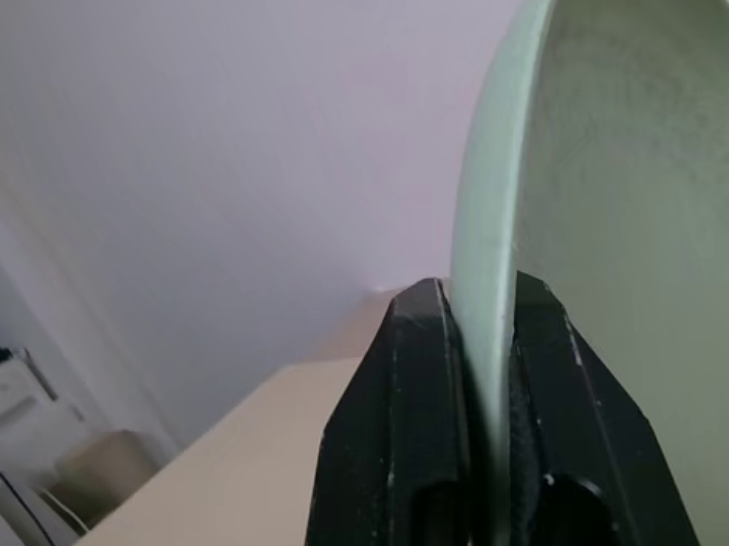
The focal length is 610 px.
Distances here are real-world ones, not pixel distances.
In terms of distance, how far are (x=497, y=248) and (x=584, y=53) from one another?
0.08 metres

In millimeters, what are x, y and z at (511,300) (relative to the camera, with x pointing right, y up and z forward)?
(17, -3, 71)

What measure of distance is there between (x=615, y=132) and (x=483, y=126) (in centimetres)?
7.8

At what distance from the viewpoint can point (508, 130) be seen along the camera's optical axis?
76 mm

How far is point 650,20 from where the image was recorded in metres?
0.15

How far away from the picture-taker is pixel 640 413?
0.06 meters

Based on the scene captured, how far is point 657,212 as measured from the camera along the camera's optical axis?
158 mm

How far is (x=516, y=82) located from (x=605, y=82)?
0.244 ft

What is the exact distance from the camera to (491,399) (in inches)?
2.62

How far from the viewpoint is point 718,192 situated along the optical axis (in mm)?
178

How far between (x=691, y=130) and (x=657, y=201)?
0.100 ft

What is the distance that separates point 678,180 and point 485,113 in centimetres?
11.1

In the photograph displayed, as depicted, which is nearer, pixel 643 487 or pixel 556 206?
pixel 643 487

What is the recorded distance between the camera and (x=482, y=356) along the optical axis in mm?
69

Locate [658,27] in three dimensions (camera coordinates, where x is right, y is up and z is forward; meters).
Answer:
(0.075, 0.063, 0.150)

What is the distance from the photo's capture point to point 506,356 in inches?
2.67

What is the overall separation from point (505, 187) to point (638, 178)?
96mm

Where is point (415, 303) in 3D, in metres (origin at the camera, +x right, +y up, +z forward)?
(0.006, -0.004, 0.077)

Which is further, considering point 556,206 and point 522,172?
point 556,206

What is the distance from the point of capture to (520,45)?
82mm
